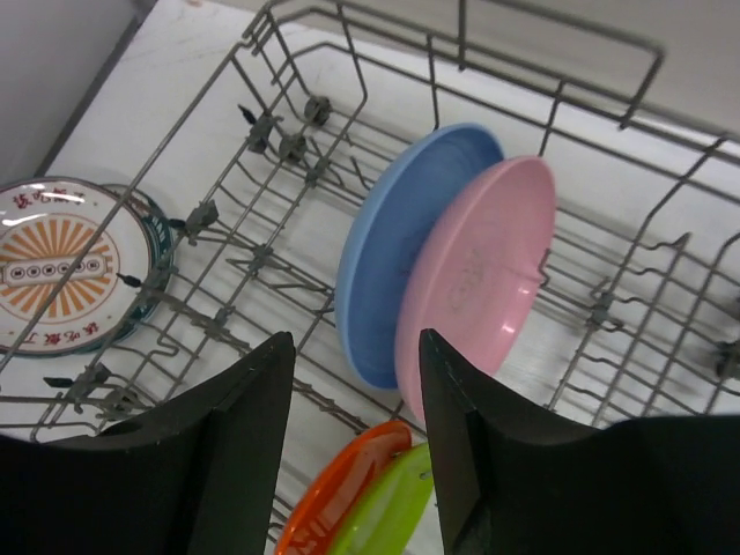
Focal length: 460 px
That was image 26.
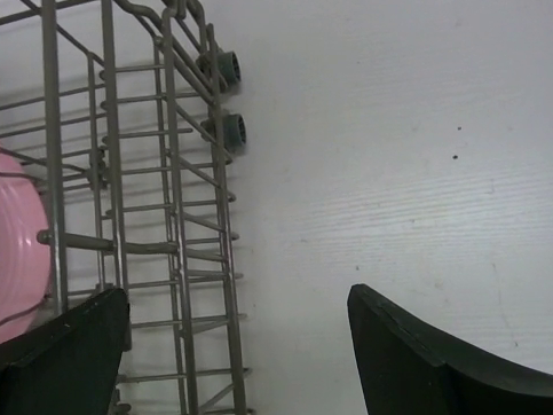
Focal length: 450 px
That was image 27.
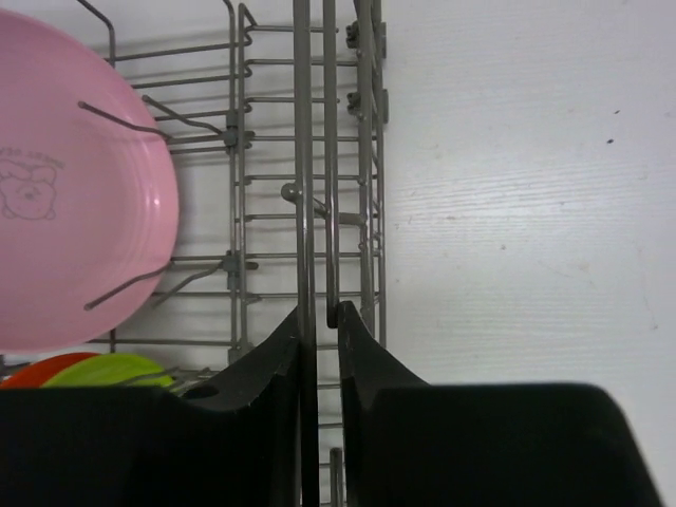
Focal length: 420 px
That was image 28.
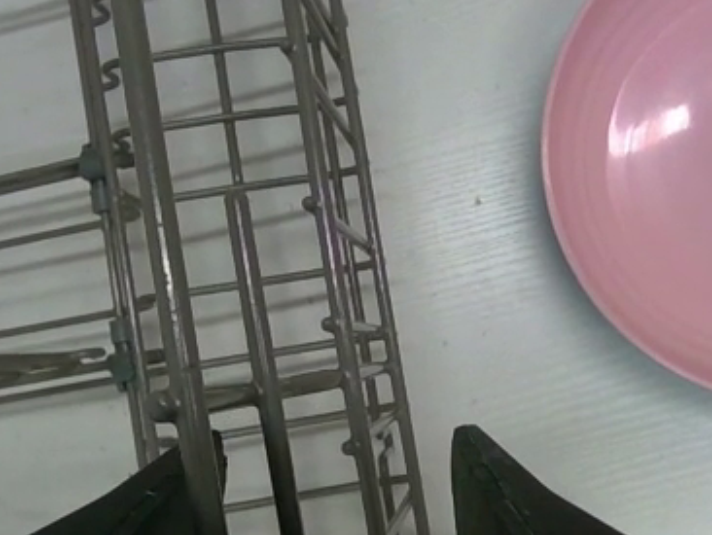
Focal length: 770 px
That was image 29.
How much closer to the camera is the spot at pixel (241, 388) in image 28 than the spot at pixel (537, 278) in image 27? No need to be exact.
25 centimeters
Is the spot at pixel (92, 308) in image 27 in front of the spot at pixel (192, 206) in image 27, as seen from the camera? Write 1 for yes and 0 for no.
1
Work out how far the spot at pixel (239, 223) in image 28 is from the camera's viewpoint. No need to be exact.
35 centimeters
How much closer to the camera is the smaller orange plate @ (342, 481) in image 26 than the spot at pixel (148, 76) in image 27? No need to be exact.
12 centimeters
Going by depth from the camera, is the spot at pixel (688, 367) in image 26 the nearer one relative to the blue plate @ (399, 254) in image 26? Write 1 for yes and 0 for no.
0
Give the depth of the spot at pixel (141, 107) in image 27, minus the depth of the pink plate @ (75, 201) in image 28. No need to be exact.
12 centimeters
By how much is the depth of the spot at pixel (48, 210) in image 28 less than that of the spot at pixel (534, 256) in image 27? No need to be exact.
7 centimeters
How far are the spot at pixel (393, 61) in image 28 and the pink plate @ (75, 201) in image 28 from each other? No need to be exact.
26 centimeters
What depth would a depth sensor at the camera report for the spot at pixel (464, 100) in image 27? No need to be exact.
35 centimeters
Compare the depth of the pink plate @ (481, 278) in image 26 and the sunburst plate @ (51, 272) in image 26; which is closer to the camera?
the pink plate
